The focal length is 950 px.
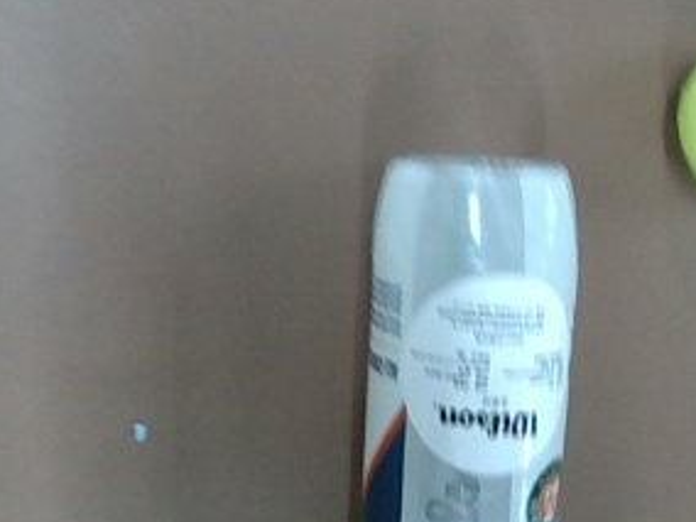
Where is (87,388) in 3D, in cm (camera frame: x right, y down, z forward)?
(-10.0, 4.9, 36.4)

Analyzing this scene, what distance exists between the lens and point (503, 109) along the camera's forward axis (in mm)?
383

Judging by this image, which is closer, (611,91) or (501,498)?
(501,498)

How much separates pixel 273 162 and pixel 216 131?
2.5 cm

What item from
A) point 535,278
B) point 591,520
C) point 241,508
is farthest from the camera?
point 591,520

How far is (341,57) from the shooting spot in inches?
14.35

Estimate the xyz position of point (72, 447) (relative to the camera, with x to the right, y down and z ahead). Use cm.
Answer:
(-10.6, 7.2, 36.7)

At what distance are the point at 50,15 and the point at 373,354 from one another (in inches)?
6.67

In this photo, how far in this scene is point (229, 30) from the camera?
352mm

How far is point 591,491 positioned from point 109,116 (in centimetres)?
26.2

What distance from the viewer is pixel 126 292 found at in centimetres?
36.1

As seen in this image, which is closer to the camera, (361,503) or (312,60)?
(312,60)

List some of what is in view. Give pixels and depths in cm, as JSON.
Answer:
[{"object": "can", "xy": [471, 513], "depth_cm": 33.3}]

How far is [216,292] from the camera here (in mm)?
369

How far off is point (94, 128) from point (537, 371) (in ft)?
0.60

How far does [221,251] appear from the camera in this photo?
36.7 centimetres

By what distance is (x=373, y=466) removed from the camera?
35.0 centimetres

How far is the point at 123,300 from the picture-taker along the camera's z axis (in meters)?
0.36
